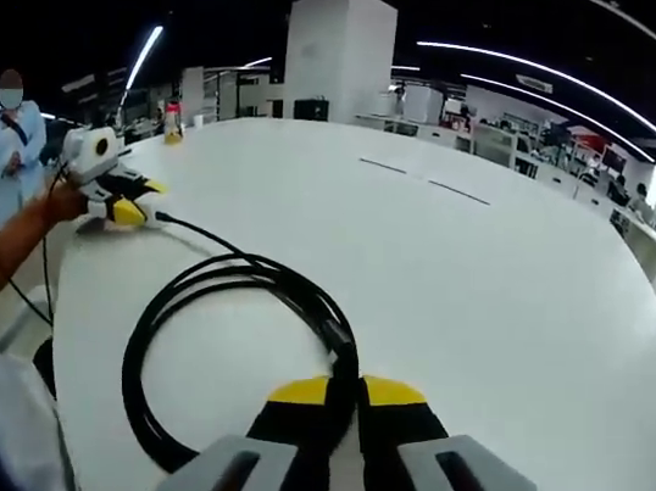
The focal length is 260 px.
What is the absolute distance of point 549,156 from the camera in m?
3.604

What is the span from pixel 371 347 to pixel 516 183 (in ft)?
2.433

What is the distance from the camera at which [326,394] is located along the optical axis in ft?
0.278

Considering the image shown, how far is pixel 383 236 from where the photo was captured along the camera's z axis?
0.850 ft

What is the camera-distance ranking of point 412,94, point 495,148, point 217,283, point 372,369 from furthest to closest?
point 412,94, point 495,148, point 217,283, point 372,369

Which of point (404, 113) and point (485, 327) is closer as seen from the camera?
point (485, 327)

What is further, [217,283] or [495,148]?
[495,148]

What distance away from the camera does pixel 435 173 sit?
20.29 inches

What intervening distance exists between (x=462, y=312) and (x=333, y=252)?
121 millimetres

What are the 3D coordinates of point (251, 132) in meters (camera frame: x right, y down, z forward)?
(-0.313, -0.465, 0.946)

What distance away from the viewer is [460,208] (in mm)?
348

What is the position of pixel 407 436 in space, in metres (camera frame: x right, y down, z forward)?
(0.022, 0.055, 0.057)

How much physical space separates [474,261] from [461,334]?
107 millimetres

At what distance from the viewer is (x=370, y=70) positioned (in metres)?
2.824

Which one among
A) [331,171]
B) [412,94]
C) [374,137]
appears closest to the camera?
[331,171]

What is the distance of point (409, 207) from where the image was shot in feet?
1.092

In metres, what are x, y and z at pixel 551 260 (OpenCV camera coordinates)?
(0.294, 0.012, 0.244)

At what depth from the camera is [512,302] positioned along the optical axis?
0.585ft

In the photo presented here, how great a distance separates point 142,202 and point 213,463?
0.420m

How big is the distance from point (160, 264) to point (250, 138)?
2.397ft

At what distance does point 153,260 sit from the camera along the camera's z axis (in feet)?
0.687

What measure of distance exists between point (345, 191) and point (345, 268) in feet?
0.597
